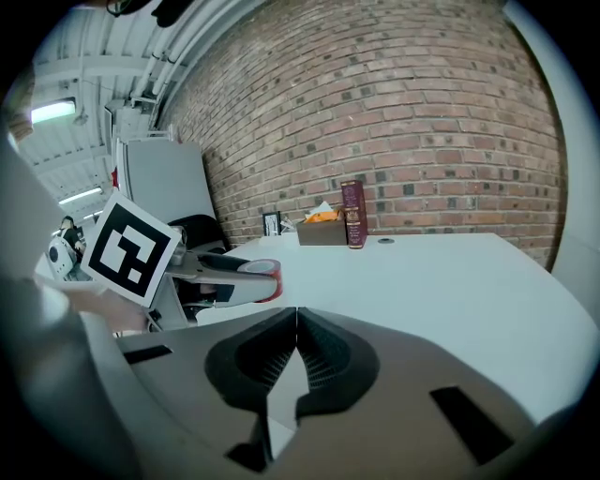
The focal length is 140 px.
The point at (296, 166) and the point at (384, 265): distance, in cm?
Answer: 51.2
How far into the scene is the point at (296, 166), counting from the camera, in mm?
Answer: 575
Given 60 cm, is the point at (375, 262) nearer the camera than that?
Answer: yes
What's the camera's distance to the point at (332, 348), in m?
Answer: 0.066
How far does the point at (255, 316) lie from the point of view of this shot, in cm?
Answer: 8.5
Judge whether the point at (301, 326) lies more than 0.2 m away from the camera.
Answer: no
